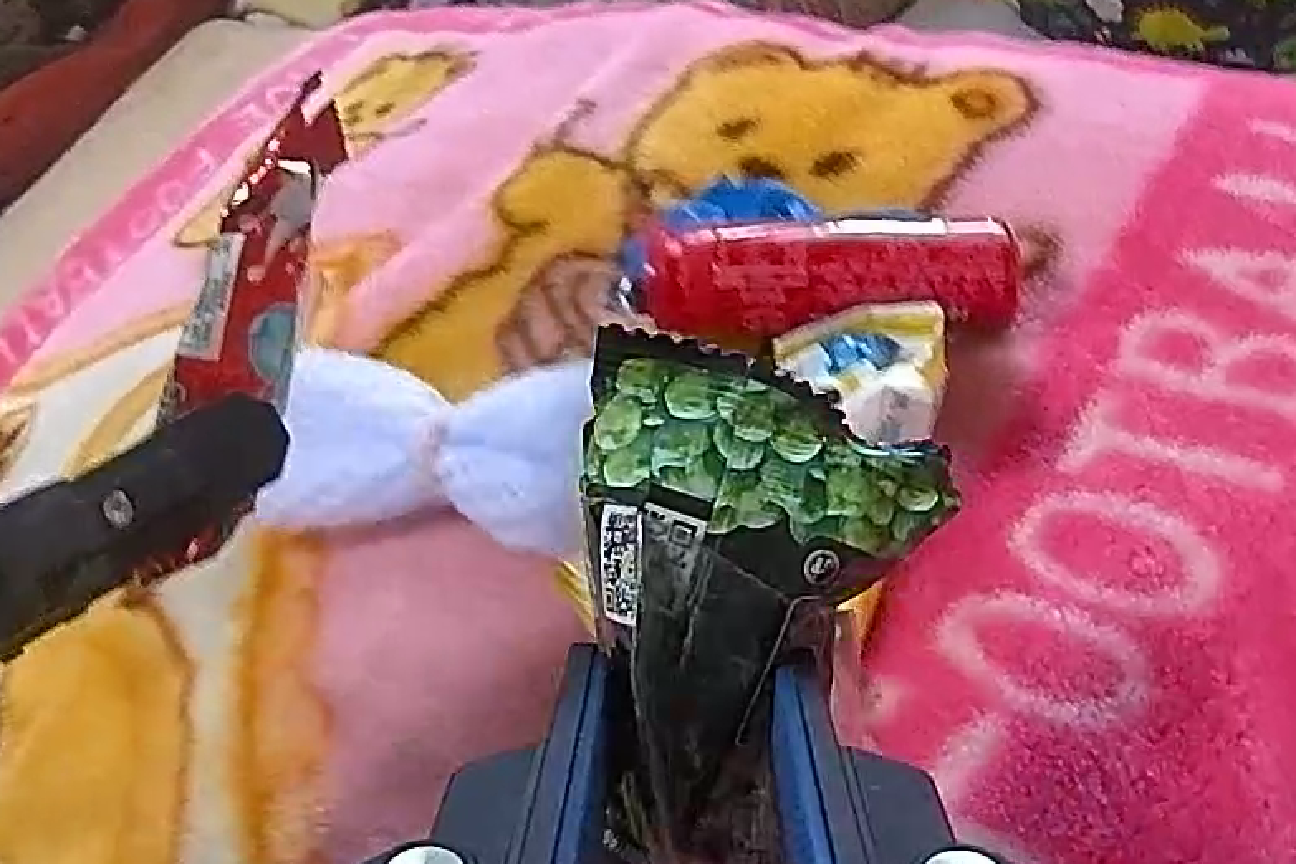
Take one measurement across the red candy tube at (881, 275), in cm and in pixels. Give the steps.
True size ≈ 9.4 cm
Opposite edges: (639, 283), (1019, 271)
Size in pixels = √((1019 - 639)² + (283 - 271)²) = 380 px
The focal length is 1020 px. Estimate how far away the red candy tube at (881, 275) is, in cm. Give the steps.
Depth = focal length · true size / size in pixels = 1020 · 9.4 / 380 = 25.2 cm
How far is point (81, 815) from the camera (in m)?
0.256
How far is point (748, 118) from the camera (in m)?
0.352
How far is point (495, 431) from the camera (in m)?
0.261
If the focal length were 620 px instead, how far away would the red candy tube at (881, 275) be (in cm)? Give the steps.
Depth = focal length · true size / size in pixels = 620 · 9.4 / 380 = 15.3 cm
